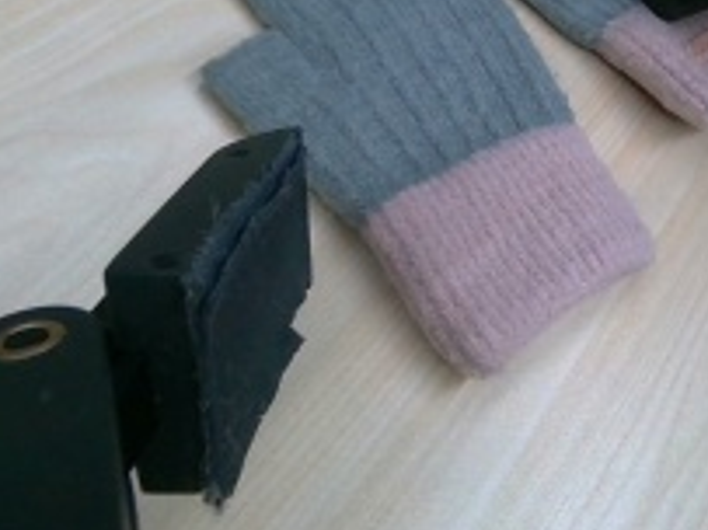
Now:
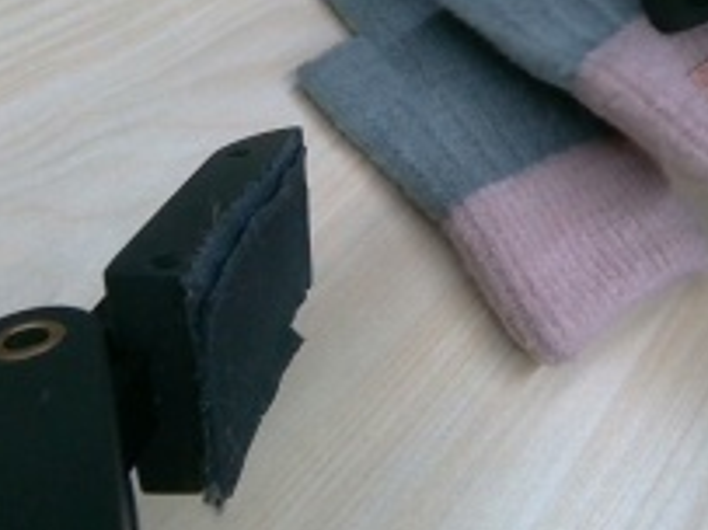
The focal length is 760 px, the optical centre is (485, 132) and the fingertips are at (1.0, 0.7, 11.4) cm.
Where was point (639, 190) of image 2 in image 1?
[575, 184]
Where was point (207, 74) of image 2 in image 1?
[101, 78]
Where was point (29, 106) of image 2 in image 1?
out of view
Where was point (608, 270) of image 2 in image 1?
[539, 274]
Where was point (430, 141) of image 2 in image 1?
[347, 141]
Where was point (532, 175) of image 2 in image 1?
[457, 174]
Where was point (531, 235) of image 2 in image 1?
[455, 240]
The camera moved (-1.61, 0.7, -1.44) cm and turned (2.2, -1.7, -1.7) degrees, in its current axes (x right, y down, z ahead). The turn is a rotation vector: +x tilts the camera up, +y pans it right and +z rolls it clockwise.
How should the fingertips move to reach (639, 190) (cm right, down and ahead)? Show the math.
In image 1: (575, 184)
Lens distortion: small
Corrected for the turn = (575, 184) rotated by (-2.2, 1.7, 1.7) degrees = (596, 217)
Shift in x = 596 − 639 = -43 px
Pixels from centre = 596 − 485 = 111 px
Depth = (focal length × move right − pixels from centre × move ahead) ÷ shift = (760 × (-1.61) − 111 × (-1.44)) ÷ (-43) = (-1223.6 − (-159.84)) ÷ (-43) = -1063.76 ÷ (-43) = 24.7 cm
Right of the camera = (x − centre x) × depth ÷ focal length = (639 − 485) × 24.7 ÷ 760 = 5.0 cm
Down from the camera = (y − centre y) × depth ÷ focal length = (190 − 132) × 24.7 ÷ 760 = 1.9 cm
From the fingertips = (right, down, depth) − fingertips = (5.0, 1.9, 24.7) − (1.0, 0.7, 11.4) = (4.0, 1.2, 13.3) cm
Is that point where the fingertips would close? no
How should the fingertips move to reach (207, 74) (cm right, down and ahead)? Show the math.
In image 1: (101, 78)
Lens distortion: small
Corrected for the turn = (101, 78) rotated by (-2.2, 1.7, 1.7) degrees = (131, 97)
Shift in x = 131 − 207 = -76 px
Pixels from centre = 131 − 485 = -354 px
Depth = (focal length × move right − pixels from centre × move ahead) ÷ shift = (760 × (-1.61) − (-354) × (-1.44)) ÷ (-76) = (-1223.6 − 509.76) ÷ (-76) = -1733.36 ÷ (-76) = 22.8 cm
Right of the camera = (x − centre x) × depth ÷ focal length = (207 − 485) × 22.8 ÷ 760 = -8.3 cm
Down from the camera = (y − centre y) × depth ÷ focal length = (74 − 132) × 22.8 ÷ 760 = -1.7 cm
From the fingertips = (right, down, depth) − fingertips = (-8.3, -1.7, 22.8) − (1.0, 0.7, 11.4) = (-9.3, -2.4, 11.4) cm
Is that point where the fingertips would close? no
